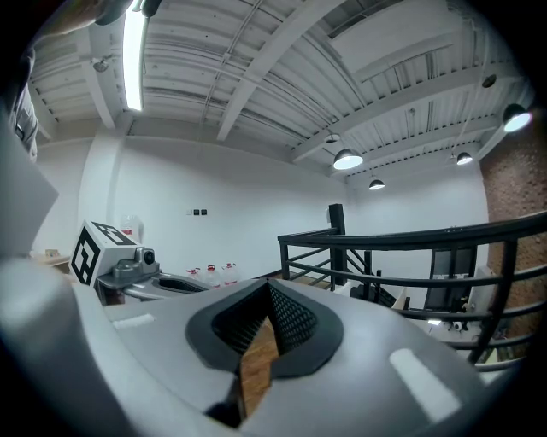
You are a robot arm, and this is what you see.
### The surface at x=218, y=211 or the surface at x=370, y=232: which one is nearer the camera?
the surface at x=218, y=211

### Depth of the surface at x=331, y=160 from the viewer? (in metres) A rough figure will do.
3.8 metres

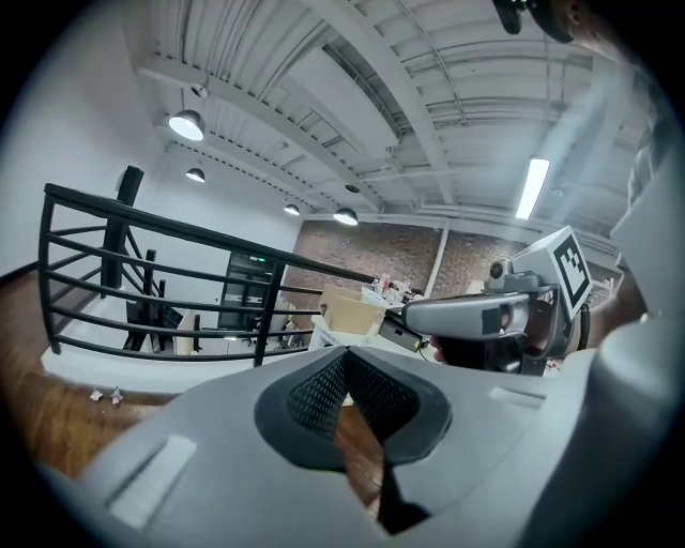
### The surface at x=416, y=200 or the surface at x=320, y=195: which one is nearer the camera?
the surface at x=416, y=200

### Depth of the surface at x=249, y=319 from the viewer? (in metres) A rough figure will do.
5.6 metres

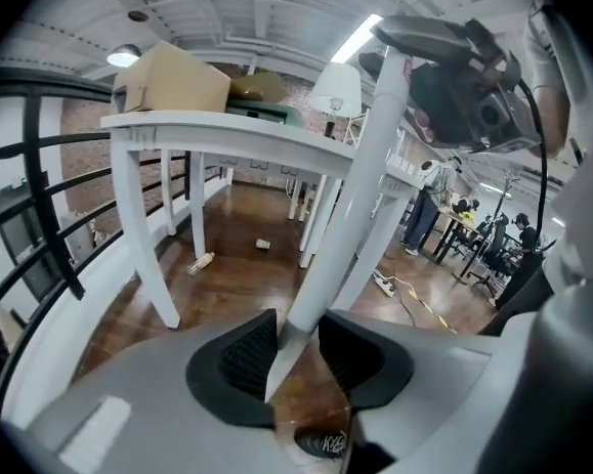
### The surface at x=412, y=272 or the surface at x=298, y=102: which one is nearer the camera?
the surface at x=412, y=272

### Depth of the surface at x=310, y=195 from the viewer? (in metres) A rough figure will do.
1.9 metres

